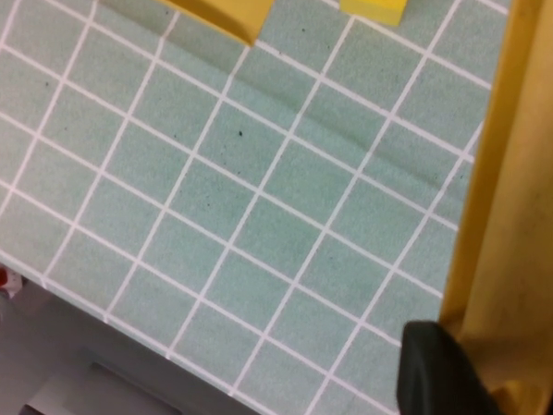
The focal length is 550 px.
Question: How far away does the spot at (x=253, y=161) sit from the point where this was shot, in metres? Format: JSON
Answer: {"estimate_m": 0.346}

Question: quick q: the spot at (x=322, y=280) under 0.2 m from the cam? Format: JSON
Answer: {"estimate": false}

